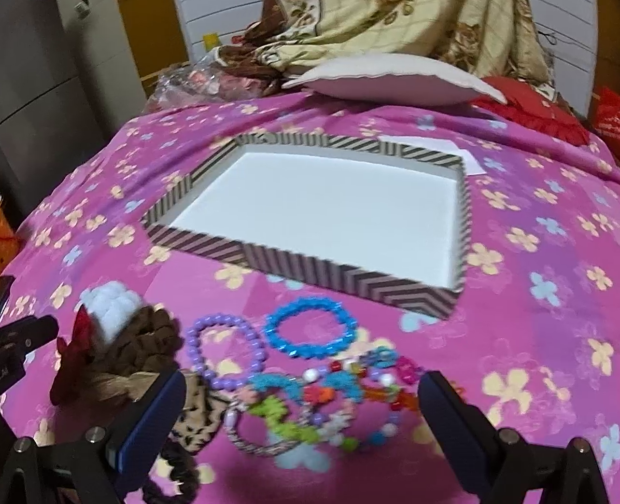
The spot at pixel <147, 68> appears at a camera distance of 112.2 cm.
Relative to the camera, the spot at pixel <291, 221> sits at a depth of 31.5 cm.
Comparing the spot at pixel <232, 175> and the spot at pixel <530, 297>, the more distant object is the spot at pixel <232, 175>.
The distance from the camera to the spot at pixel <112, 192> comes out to 43.0 cm.
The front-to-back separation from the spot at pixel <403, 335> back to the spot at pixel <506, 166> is 17.7 cm.
